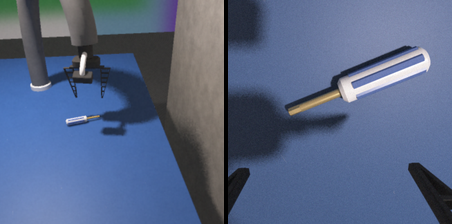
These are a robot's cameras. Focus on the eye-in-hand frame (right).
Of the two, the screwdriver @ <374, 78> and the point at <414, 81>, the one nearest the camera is the screwdriver @ <374, 78>.
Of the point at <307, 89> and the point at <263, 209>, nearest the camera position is the point at <307, 89>.
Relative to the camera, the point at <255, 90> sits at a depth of 0.166 m.
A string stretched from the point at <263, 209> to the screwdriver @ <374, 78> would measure 0.174 m.
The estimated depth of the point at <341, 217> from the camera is 0.223 m.
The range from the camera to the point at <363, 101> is 0.177 m.
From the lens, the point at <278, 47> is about 0.156 m away.
